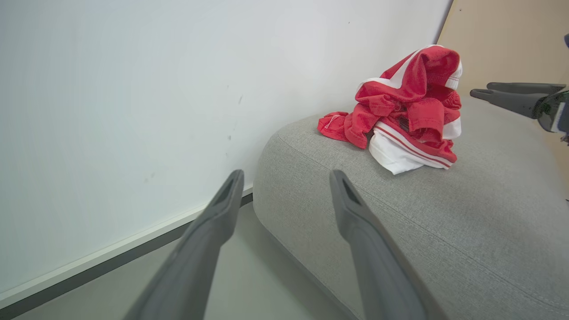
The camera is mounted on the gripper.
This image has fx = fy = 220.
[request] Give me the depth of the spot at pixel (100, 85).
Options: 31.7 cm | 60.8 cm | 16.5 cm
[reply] 31.7 cm
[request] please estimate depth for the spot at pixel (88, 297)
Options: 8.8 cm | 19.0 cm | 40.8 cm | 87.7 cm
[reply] 40.8 cm
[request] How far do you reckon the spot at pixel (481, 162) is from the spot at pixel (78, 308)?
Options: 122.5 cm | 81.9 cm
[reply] 81.9 cm
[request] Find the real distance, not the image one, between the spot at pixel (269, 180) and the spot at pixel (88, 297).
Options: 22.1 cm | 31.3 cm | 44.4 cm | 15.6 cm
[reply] 44.4 cm
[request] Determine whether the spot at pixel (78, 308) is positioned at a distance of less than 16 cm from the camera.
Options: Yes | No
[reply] No
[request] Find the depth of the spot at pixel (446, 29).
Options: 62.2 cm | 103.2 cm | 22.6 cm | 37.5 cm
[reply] 103.2 cm
